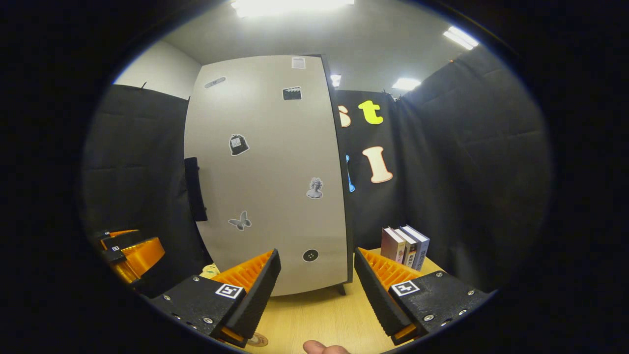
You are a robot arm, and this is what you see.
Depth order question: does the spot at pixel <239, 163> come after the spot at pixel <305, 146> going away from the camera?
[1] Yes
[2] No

2

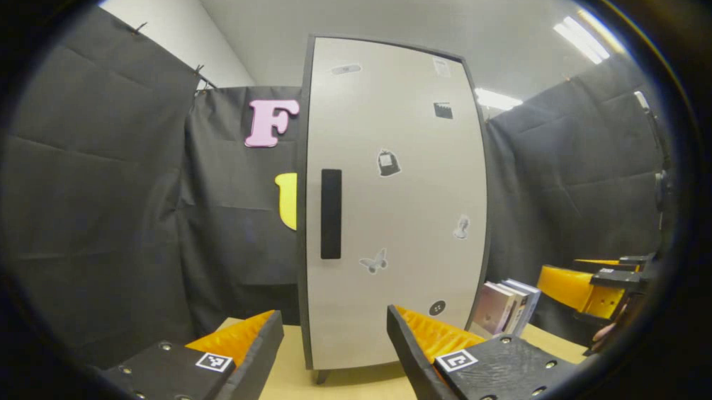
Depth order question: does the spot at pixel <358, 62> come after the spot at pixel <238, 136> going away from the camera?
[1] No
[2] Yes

1

